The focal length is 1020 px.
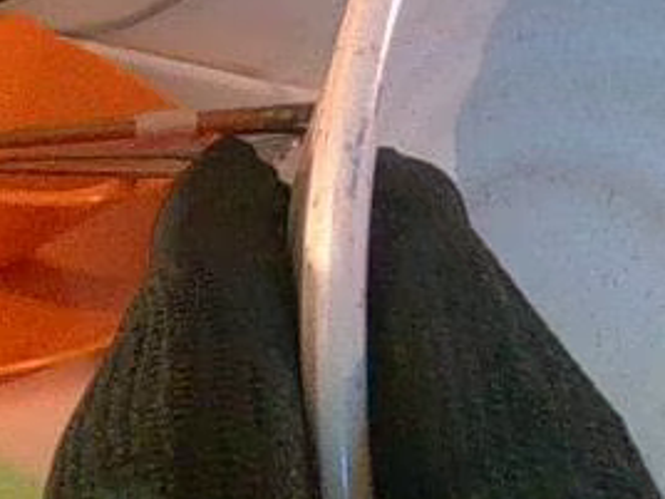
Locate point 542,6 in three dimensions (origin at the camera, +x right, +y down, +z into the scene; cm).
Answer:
(2.9, -3.4, 13.9)

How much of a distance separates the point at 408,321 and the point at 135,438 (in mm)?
20

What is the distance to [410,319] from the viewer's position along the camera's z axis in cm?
6.9

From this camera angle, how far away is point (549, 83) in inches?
5.75

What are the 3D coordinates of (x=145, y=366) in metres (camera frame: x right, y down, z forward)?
(-0.012, 0.008, 0.065)

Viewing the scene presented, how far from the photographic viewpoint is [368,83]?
7.4 cm

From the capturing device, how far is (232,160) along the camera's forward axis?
86 mm

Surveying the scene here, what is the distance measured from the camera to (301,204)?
0.073 m

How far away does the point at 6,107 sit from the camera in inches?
15.64

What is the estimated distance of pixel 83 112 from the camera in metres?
0.395

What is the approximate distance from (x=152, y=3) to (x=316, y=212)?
0.456 metres

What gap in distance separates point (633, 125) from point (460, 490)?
0.108m

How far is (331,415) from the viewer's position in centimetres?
6.7

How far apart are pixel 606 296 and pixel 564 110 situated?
1.17 inches

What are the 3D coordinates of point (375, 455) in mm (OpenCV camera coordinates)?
(3, 13, 67)

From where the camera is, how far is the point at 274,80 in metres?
0.538

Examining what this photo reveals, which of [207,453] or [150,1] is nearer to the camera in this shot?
[207,453]
